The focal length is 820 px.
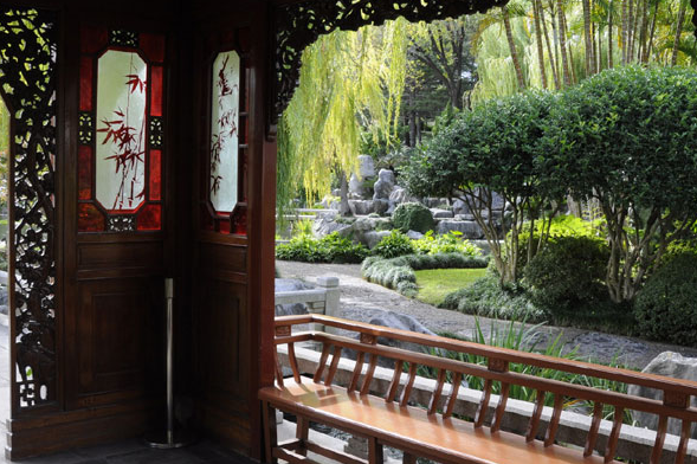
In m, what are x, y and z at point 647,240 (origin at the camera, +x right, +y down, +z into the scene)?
(3.00, 0.09, 8.01)

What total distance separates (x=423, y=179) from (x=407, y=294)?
200 cm

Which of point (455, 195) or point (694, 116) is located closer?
point (694, 116)

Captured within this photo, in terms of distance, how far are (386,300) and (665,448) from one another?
725 cm

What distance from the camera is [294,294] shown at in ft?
22.6

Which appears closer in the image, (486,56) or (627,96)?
(627,96)

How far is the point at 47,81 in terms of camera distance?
4583mm

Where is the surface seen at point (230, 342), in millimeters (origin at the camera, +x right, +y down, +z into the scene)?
(-661, 623, 4705)

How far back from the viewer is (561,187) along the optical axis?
8065 millimetres

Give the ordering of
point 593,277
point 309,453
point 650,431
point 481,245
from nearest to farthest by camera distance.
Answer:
point 650,431
point 309,453
point 593,277
point 481,245

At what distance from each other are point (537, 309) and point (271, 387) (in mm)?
4745

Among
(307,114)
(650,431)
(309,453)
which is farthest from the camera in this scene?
(307,114)

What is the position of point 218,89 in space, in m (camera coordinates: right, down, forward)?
(-0.75, -0.82, 4.81)

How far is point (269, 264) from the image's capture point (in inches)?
176

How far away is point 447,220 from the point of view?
674 inches

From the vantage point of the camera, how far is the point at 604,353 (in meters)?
7.13

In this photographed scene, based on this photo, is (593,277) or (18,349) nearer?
(18,349)

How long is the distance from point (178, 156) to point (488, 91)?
12.3 metres

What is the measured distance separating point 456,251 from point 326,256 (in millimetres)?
2355

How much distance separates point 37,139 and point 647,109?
523 centimetres

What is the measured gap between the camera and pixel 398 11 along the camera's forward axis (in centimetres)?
370

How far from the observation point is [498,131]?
868cm

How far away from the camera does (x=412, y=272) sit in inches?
459
